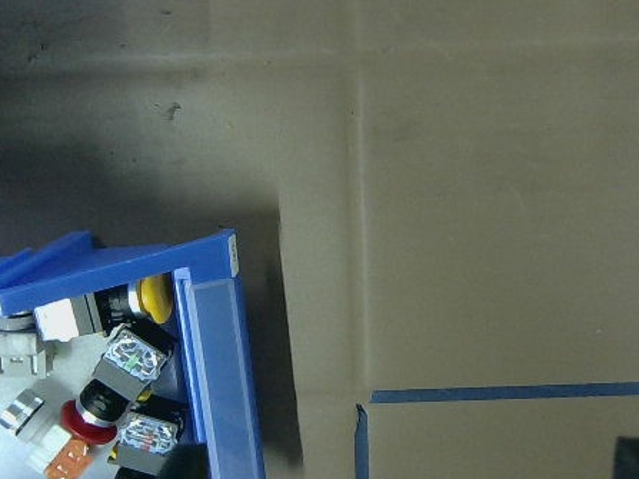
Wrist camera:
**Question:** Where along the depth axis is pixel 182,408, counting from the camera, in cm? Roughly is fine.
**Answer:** Depth: 46 cm.

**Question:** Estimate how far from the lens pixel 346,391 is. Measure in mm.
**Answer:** The depth is 481 mm.

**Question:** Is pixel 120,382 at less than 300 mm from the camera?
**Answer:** No

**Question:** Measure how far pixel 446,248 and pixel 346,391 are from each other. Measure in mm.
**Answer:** About 127 mm apart.

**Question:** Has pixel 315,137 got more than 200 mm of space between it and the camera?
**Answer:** Yes

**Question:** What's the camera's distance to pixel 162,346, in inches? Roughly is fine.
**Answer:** Its depth is about 17 in.

